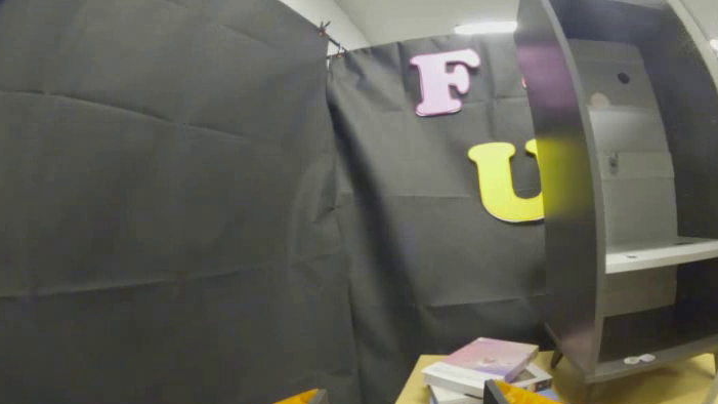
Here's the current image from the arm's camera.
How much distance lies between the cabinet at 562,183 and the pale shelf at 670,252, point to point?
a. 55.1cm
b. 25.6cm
b
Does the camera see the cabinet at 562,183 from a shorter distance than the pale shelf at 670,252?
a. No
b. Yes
a
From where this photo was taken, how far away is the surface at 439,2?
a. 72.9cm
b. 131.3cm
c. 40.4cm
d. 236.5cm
d
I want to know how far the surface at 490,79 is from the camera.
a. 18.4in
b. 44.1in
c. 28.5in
b
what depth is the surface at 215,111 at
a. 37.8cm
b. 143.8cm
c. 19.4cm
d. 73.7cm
d
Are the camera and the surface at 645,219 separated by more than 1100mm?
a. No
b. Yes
a
